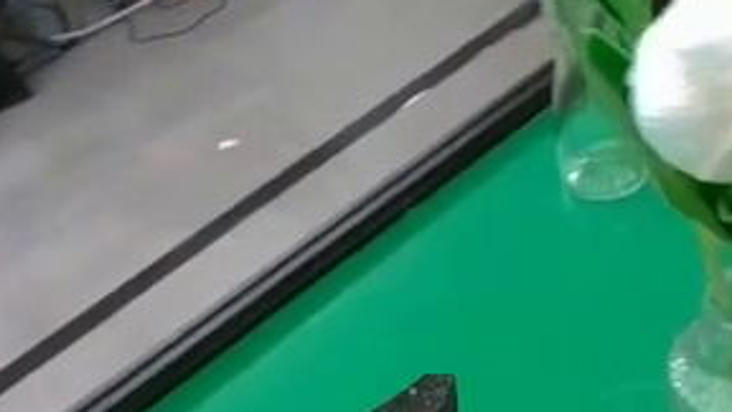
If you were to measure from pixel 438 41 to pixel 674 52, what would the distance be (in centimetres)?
237.1

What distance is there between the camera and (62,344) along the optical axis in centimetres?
195.4

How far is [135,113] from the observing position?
261.8 cm

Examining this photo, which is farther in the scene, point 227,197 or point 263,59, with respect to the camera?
point 263,59

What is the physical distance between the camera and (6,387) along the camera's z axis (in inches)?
75.00

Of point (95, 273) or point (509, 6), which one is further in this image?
point (509, 6)

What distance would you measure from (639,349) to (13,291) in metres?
1.990

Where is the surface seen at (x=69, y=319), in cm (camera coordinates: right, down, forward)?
(-65.8, 26.2, 201.3)

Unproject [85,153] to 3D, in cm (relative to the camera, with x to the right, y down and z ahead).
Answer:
(-77.3, -14.0, 253.1)

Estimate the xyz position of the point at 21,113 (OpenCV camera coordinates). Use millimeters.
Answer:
(-1043, -279, 2824)

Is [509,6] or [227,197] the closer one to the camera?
[227,197]

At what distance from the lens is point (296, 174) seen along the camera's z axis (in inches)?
84.71

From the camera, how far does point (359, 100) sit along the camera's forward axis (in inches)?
91.07

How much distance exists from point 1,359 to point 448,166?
1689 millimetres

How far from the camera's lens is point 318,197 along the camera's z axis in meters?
2.055

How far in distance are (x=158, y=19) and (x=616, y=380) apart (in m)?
2.851

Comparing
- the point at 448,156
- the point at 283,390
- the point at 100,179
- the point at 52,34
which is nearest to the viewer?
the point at 283,390

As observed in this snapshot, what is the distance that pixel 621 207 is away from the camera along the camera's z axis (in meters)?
0.503

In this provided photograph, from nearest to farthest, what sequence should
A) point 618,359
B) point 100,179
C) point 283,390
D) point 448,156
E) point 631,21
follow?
point 631,21 → point 618,359 → point 283,390 → point 448,156 → point 100,179

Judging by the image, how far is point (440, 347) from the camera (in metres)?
0.468

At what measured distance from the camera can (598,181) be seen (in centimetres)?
51.1

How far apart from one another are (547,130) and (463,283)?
5.75 inches

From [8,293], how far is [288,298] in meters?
1.807
